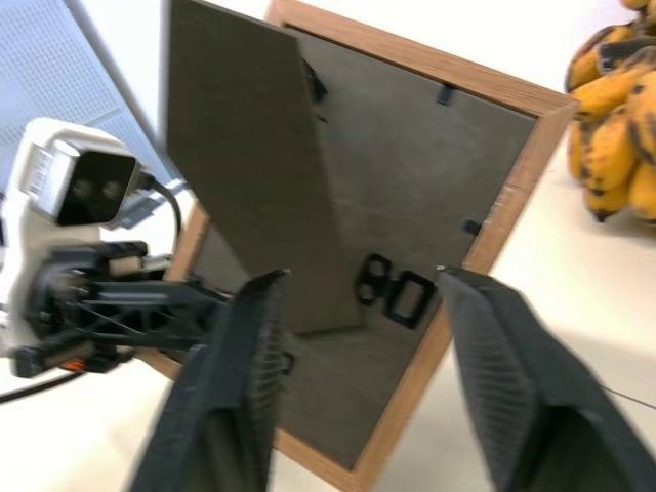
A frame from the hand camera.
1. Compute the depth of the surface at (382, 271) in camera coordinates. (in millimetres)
Around 164 mm.
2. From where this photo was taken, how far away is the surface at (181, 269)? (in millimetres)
Somewhere near 175 mm.
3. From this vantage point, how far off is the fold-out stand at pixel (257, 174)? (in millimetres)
117 mm or so.
